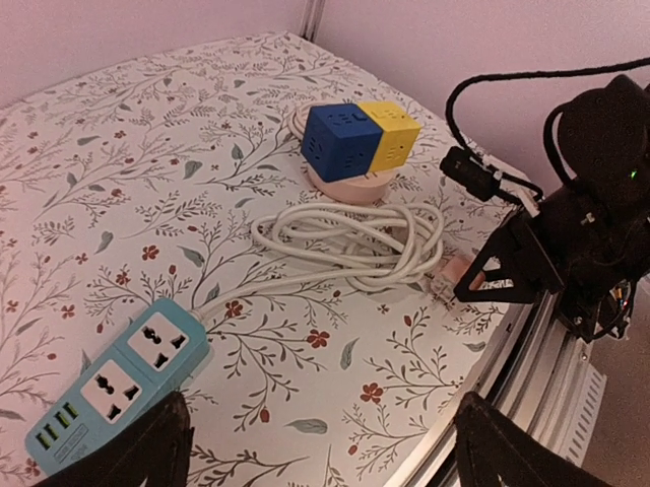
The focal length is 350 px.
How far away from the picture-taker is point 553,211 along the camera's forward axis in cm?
22.6

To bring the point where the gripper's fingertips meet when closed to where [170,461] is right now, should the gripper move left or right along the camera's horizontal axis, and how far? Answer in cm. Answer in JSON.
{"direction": "left", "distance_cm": 4.3}

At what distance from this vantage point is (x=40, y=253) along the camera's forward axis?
0.840 feet

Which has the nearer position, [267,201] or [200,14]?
[267,201]

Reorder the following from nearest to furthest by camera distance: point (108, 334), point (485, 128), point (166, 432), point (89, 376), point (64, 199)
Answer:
point (166, 432) → point (89, 376) → point (108, 334) → point (64, 199) → point (485, 128)

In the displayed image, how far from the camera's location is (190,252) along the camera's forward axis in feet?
0.986

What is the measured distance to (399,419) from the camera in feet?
0.804

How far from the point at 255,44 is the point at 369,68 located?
0.261 m

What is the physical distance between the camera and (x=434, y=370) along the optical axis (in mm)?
278

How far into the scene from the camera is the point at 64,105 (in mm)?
398

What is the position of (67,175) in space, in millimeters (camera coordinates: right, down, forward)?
(-294, -73, 322)

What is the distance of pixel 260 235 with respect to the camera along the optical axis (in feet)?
1.048

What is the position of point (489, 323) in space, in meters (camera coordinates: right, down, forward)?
(0.173, 0.088, 0.323)

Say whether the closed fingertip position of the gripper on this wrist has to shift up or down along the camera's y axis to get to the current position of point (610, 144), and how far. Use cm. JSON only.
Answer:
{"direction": "up", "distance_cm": 10.4}

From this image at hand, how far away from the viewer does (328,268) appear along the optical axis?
1.066ft

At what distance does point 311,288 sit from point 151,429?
0.787 ft

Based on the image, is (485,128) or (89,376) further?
(485,128)

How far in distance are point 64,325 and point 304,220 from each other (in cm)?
24.7

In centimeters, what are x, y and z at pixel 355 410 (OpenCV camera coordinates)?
(2.6, 13.3, 24.4)

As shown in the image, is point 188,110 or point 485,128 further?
point 485,128

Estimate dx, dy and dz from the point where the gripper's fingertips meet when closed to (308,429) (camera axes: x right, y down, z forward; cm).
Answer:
(-1.0, 8.8, 13.5)

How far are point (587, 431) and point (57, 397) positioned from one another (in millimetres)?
497

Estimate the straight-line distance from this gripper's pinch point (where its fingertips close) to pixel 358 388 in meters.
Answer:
0.179

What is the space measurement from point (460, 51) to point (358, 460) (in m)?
0.665

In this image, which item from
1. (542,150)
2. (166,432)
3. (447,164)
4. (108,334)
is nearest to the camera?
(166,432)

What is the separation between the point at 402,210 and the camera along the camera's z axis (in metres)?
0.350

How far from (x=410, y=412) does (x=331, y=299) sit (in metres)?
0.120
